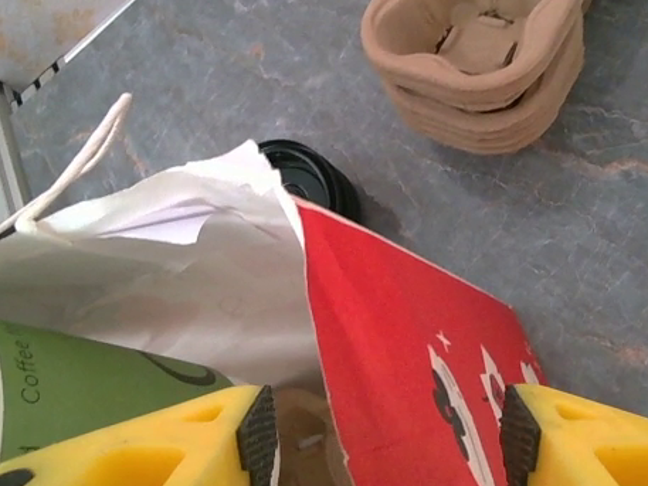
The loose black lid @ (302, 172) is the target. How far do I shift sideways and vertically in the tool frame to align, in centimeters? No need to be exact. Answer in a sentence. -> The gripper should go 6 cm left and 7 cm down.
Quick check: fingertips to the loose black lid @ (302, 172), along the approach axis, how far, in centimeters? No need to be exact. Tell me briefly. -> 28 cm forward.
